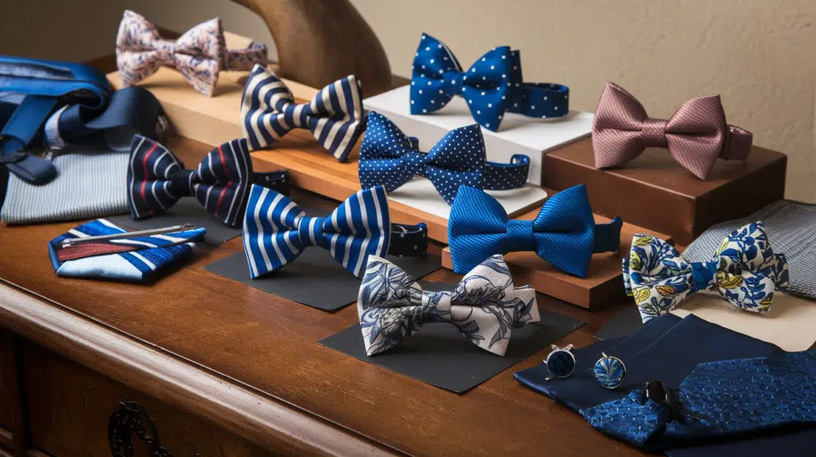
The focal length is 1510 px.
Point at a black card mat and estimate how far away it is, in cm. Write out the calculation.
Location: (454, 349)
Edges: (319, 342), (584, 322)
Apparent span = sqrt((584 - 319)^2 + (342 - 322)^2) = 266 px
Physical span ≈ 19.6 cm
Distance = focal length * physical span / apparent span = 1510 * 19.6 / 266 = 111.3 cm
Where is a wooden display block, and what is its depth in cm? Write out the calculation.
Location: (670, 187)
Edges: (543, 180), (782, 195)
Apparent span = sqrt((782 - 543)^2 + (195 - 180)^2) = 239 px
Physical span ≈ 20.7 cm
Distance = focal length * physical span / apparent span = 1510 * 20.7 / 239 = 130.8 cm
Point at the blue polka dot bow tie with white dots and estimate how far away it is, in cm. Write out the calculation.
Location: (437, 164)
Edges: (361, 150), (529, 172)
Apparent span = sqrt((529 - 361)^2 + (172 - 150)^2) = 169 px
Physical span ≈ 14.7 cm
Distance = focal length * physical span / apparent span = 1510 * 14.7 / 169 = 131.3 cm
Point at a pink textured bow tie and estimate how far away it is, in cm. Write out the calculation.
Location: (672, 134)
Edges: (592, 125), (751, 141)
Apparent span = sqrt((751 - 592)^2 + (141 - 125)^2) = 160 px
Physical span ≈ 13.7 cm
Distance = focal length * physical span / apparent span = 1510 * 13.7 / 160 = 129.3 cm
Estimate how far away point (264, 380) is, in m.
1.085
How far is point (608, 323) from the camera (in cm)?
115.5
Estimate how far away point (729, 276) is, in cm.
116.0
